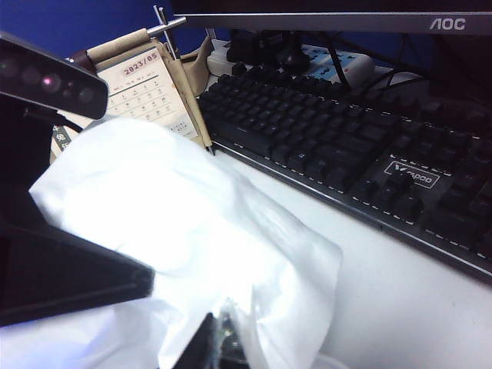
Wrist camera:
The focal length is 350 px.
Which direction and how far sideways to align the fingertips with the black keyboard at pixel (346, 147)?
Right by 8.6 centimetres
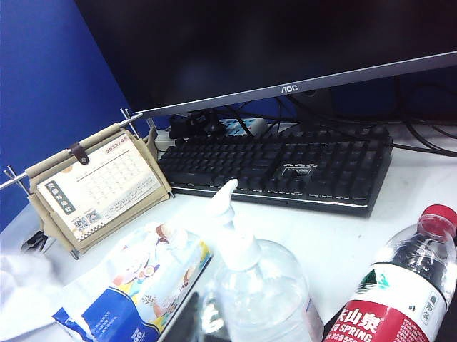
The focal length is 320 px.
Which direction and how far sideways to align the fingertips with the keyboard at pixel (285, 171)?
Right by 7.9 centimetres
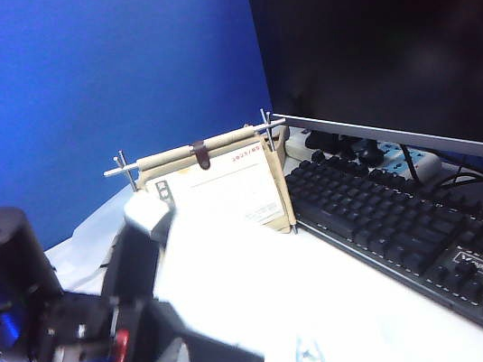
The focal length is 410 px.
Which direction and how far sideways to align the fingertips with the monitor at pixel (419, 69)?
Right by 14.2 centimetres
